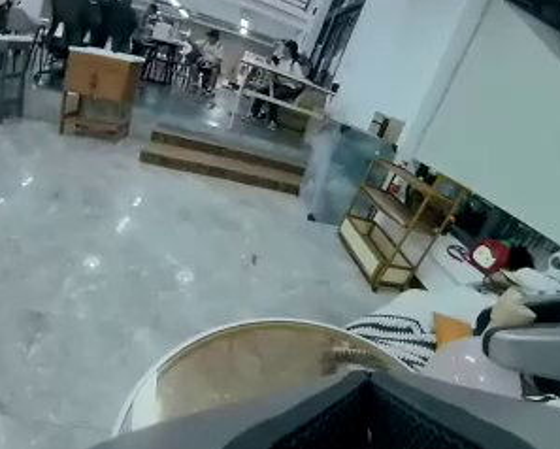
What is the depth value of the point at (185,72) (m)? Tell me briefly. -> Approximately 4.77 m.
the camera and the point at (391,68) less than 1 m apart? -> no
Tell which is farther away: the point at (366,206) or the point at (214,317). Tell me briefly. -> The point at (366,206), by depth.
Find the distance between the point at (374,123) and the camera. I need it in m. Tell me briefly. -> 2.31 m.
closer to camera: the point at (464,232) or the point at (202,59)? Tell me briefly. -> That would be the point at (464,232).
